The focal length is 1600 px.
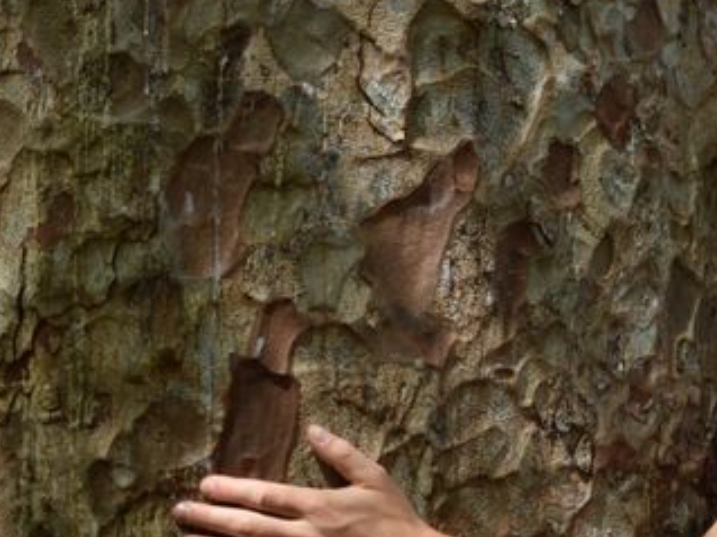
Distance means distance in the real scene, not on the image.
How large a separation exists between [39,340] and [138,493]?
9.9 inches

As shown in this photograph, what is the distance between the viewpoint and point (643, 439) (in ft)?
8.19

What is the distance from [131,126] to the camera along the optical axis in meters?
2.21

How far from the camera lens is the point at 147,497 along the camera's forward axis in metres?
2.21

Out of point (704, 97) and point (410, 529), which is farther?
point (704, 97)

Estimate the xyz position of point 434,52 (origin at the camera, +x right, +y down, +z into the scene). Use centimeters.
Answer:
(11, -31, 231)

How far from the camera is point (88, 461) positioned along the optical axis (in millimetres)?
2212

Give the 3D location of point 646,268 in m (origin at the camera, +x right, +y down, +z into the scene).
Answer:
(0.45, 0.00, 2.51)

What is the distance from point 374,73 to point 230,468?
0.59m

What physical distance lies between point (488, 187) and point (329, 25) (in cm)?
33

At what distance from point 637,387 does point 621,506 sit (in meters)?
0.18

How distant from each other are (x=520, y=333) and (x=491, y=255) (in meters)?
0.13

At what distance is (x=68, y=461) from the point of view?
2219 mm

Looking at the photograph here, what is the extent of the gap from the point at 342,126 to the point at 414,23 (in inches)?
7.4

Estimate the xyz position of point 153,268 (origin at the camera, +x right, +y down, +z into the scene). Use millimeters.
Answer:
(-281, 0, 2211)

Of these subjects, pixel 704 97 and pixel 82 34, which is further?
pixel 704 97

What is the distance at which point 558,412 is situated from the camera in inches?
93.6

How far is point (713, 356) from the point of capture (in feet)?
8.68

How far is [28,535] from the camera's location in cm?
223

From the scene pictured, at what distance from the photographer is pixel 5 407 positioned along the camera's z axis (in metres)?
2.25
